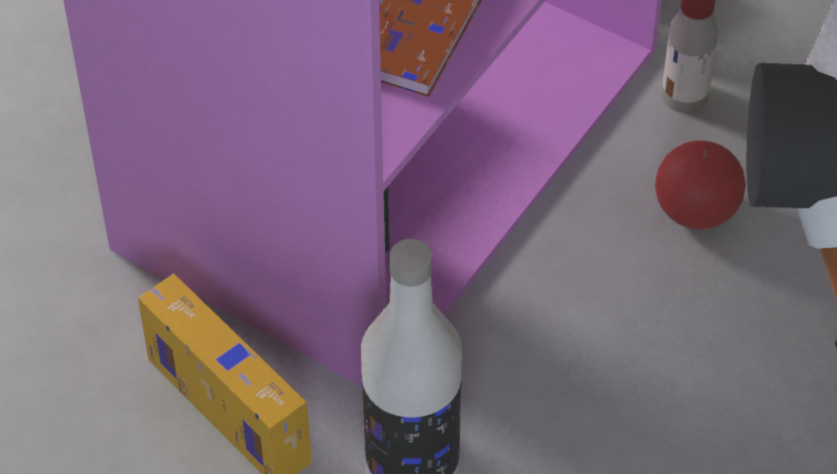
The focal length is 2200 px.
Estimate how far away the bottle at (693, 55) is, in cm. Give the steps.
True span ≈ 4.4 cm
Edges: (666, 52), (714, 58)
Span in pixels = √((714 - 666)² + (58 - 52)²) = 48 px
Depth = focal length · true span / span in pixels = 2200 · 4.4 / 48 = 201.7 cm
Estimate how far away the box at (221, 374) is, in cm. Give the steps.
True span ≈ 19.5 cm
Edges: (142, 295), (310, 463)
Span in pixels = √((310 - 142)² + (463 - 295)²) = 238 px
Depth = focal length · true span / span in pixels = 2200 · 19.5 / 238 = 180.3 cm
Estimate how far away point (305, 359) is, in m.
1.871
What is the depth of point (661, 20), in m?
2.115
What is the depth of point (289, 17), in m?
1.538
